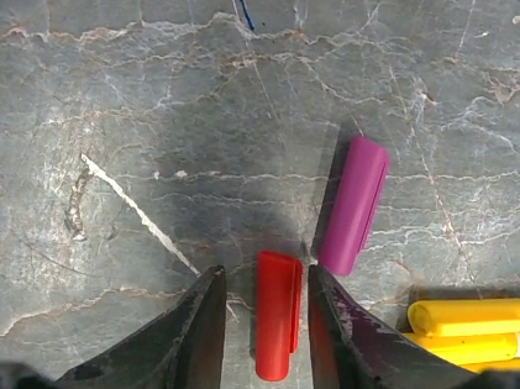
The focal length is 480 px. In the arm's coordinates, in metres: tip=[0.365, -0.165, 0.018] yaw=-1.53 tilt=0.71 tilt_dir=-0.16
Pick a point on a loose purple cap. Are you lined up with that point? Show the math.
Loose purple cap: at (351, 204)
Where the gripper would land if lowered straight down: (265, 276)
Error right in the picture: about 0.025 m
Error up in the picture: about 0.022 m
Picture right, in the arm's axes = (cos(yaw), sin(yaw)) = (cos(-1.53), sin(-1.53)) = (0.041, -0.999)
Picture up, in the arm's axes = (-sin(yaw), cos(yaw)) = (0.999, 0.041)
Move = error right * picture right + error up * picture up = 0.025 * (0.041, -0.999) + 0.022 * (0.999, 0.041) = (0.023, -0.024) m
New position = tip + move = (0.365, -0.165) + (0.023, -0.024) = (0.388, -0.189) m
Distance to move = sqrt(0.023^2 + (-0.024)^2) = 0.033 m
Lined up (within 0.02 m)? 0.033 >= 0.02, so no
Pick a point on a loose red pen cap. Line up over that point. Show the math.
Loose red pen cap: at (278, 314)
Where the gripper would land if lowered straight down: (265, 276)
Error right in the picture: about 0.003 m
Error up in the picture: about -0.011 m
Picture right, in the arm's axes = (cos(yaw), sin(yaw)) = (cos(-1.53), sin(-1.53)) = (0.041, -0.999)
Picture up, in the arm's axes = (-sin(yaw), cos(yaw)) = (0.999, 0.041)
Move = error right * picture right + error up * picture up = 0.003 * (0.041, -0.999) + (-0.011) * (0.999, 0.041) = (-0.011, -0.003) m
New position = tip + move = (0.365, -0.165) + (-0.011, -0.003) = (0.354, -0.168) m
Distance to move = sqrt((-0.011)^2 + (-0.003)^2) = 0.011 m
Lined up already (within 0.02 m)? 0.011 < 0.02, so yes
